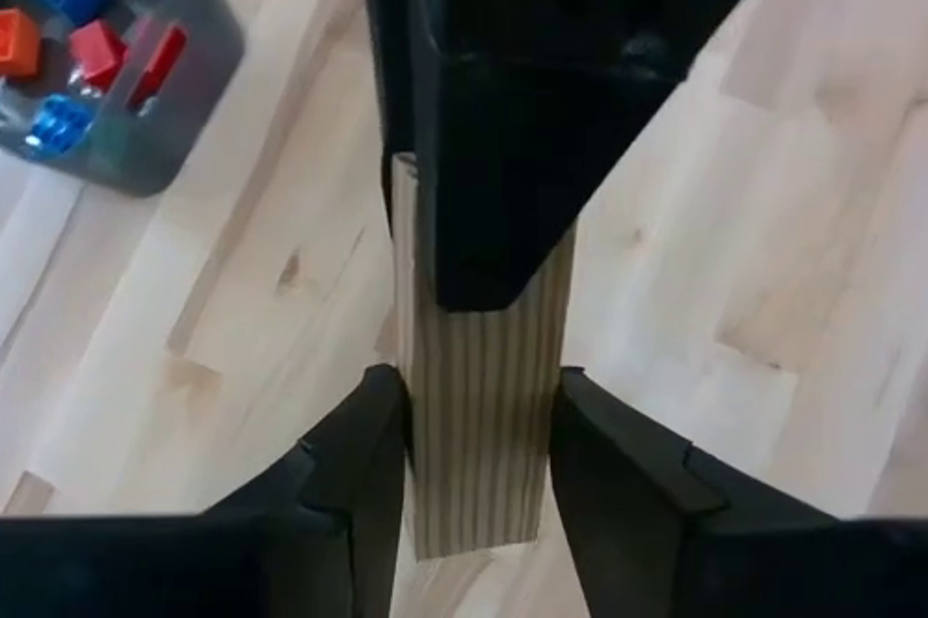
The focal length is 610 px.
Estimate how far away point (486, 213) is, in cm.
7.4
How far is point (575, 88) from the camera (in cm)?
6.4
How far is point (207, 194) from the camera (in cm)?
34.8
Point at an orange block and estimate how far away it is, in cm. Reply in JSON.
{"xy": [2, 38], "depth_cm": 35.4}
